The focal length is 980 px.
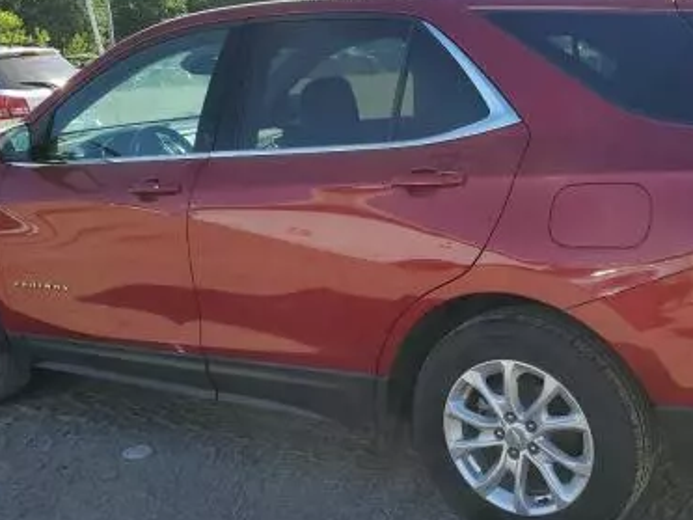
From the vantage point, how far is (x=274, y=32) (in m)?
3.74

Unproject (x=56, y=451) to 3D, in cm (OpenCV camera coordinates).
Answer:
(-122, 81, 421)

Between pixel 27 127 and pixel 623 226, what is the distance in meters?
2.83

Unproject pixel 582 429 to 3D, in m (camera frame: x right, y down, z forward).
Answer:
(0.72, 0.52, 2.95)

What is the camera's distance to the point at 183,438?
426 cm

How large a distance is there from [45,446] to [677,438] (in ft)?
8.85

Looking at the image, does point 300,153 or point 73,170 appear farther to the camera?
point 73,170

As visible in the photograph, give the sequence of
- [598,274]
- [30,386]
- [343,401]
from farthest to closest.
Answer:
[30,386], [343,401], [598,274]

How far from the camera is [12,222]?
4.42 m

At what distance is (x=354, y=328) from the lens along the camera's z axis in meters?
3.38

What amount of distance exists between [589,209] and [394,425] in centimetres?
111

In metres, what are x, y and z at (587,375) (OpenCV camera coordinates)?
(0.72, 0.35, 2.88)

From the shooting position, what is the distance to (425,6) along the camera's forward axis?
3.34 metres

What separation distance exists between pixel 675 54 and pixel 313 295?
1433 mm

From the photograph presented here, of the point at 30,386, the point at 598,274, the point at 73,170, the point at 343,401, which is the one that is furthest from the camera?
the point at 30,386

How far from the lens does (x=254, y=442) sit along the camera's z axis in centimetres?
417

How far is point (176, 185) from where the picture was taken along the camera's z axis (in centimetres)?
379

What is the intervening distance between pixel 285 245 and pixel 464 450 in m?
0.95

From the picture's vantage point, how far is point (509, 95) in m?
3.06

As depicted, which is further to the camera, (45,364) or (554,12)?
(45,364)

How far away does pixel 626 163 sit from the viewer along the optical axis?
2.79 m

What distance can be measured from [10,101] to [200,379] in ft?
23.6

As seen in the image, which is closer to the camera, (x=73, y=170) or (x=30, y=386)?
(x=73, y=170)
